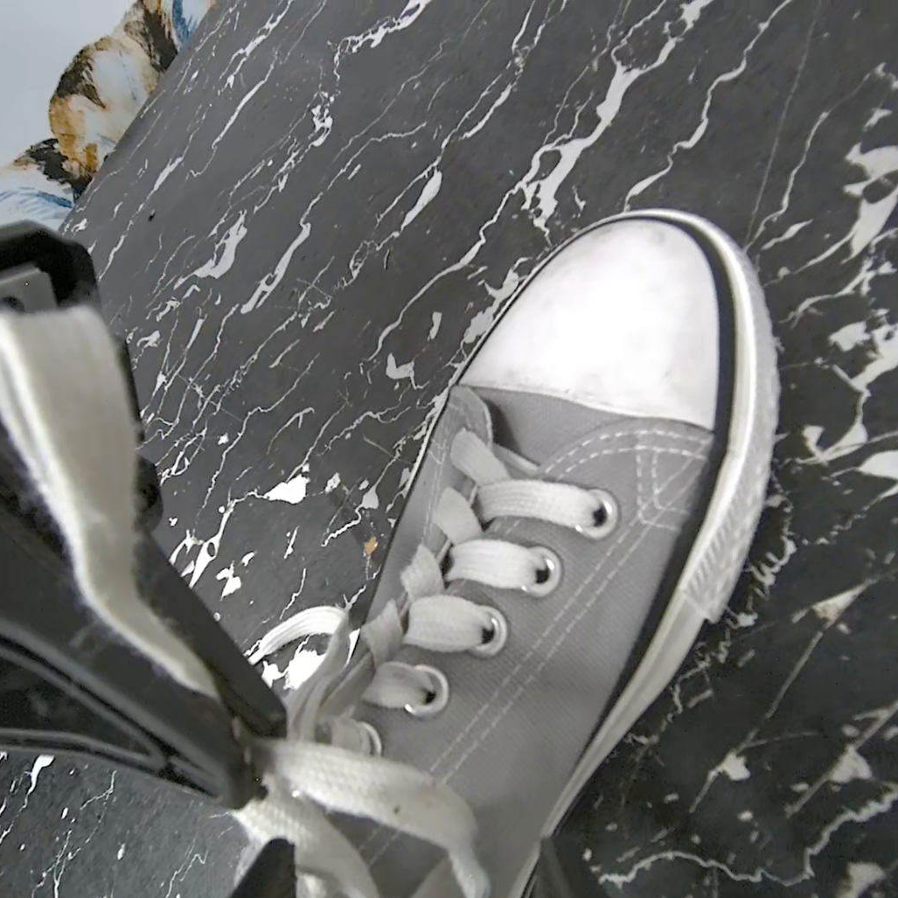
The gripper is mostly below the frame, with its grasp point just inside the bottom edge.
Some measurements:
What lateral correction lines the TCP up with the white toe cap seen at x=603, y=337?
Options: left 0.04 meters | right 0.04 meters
right 0.04 meters
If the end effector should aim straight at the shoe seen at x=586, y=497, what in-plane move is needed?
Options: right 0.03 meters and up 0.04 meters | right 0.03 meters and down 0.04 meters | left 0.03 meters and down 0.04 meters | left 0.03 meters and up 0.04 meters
right 0.03 meters and up 0.04 meters
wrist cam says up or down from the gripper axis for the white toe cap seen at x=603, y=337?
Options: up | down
up
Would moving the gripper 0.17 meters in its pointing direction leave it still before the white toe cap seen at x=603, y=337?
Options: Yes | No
No
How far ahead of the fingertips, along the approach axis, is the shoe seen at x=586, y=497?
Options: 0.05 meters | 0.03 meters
0.05 meters
